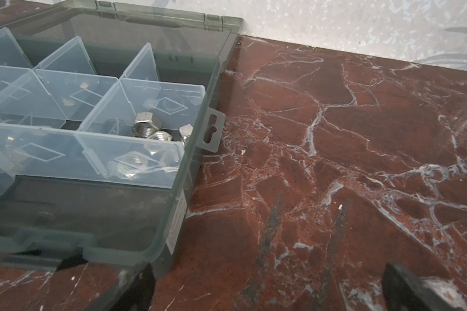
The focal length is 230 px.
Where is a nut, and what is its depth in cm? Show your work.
Pixel: (148, 124)
Endpoints: (132, 130), (157, 117)
Apparent size = sqrt((157 - 132)^2 + (130 - 117)^2) = 28 px
Actual size ≈ 2.6 cm
Depth = focal length * actual size / apparent size = 230 * 2.6 / 28 = 21.4 cm
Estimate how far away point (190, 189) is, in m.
0.182
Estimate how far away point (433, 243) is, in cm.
19.0
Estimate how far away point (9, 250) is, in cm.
11.9
